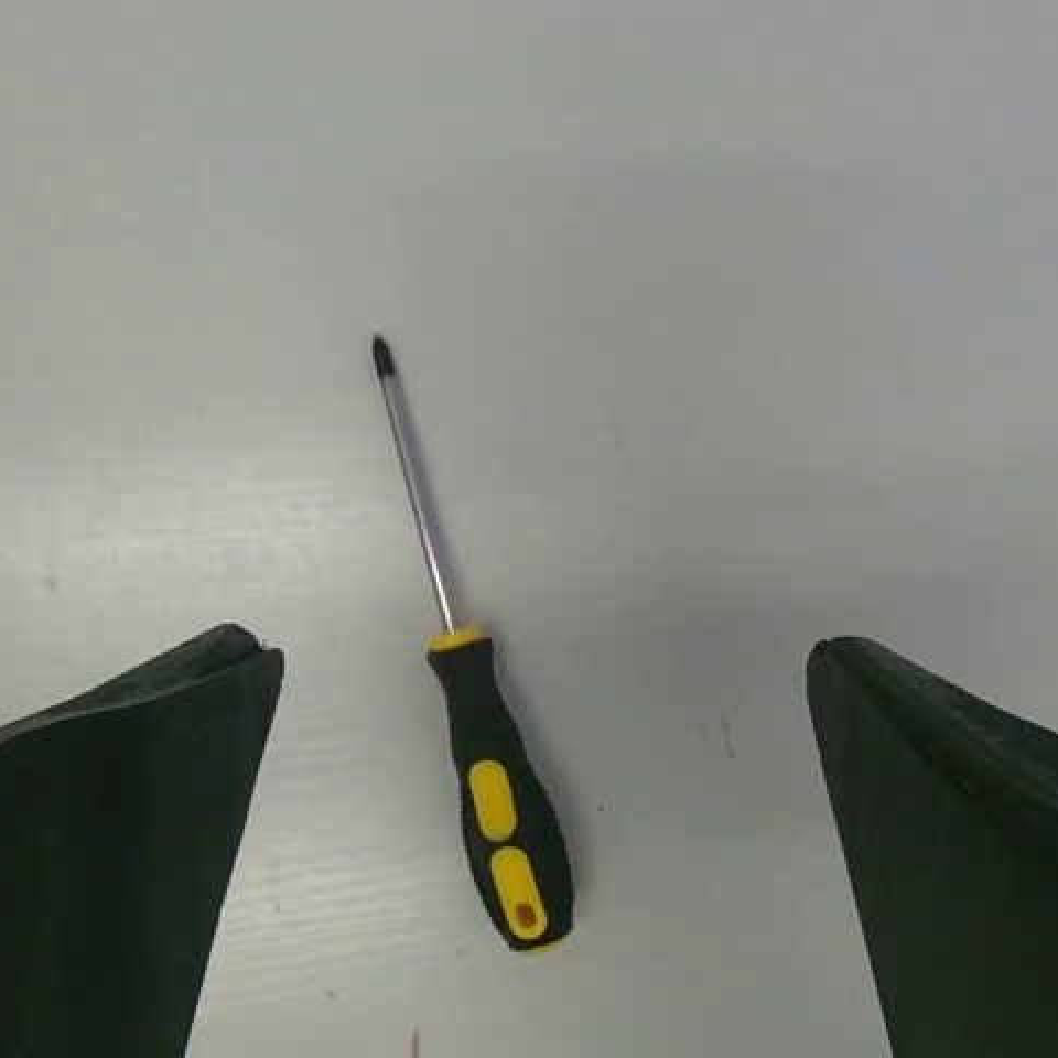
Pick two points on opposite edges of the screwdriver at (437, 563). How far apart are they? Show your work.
Real span: about 20.0 cm
Endpoints: (375, 336), (542, 948)
Apparent span = sqrt((542 - 375)^2 + (948 - 336)^2) = 634 px
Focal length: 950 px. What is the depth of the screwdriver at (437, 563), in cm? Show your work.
Distance from the camera = focal length * real span / apparent span = 950 * 20.0 / 634 = 30.0 cm
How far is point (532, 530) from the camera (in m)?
0.322
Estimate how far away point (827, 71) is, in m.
0.337
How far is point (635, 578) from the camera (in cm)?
32.5
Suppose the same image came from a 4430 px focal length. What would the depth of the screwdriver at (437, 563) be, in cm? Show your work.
Distance from the camera = focal length * real span / apparent span = 4430 * 20.0 / 634 = 139.7 cm
